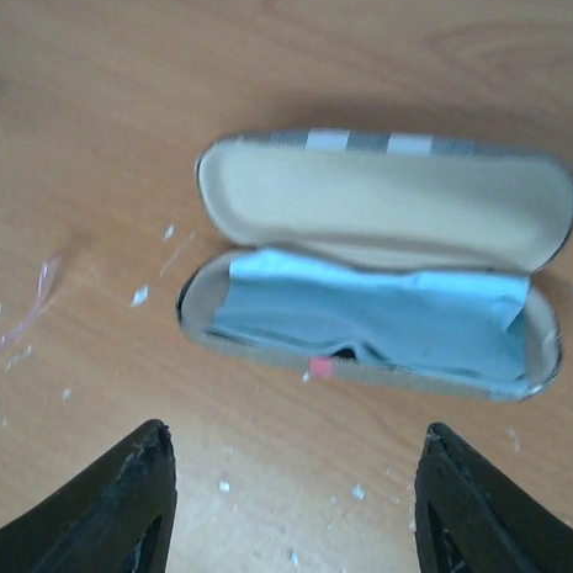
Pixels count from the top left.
Input: Using depth, how far is the case lid at x=387, y=203 from the pale blue cloth at x=375, y=316, in meters? Number only.
Output: 0.052
Input: How far does the camera sit from the pale blue cloth at x=375, y=316, in meters? Number only.
Output: 0.219
Input: wondering how long the pale blue cloth at x=375, y=316 is
Use meters. Number only.
Output: 0.131
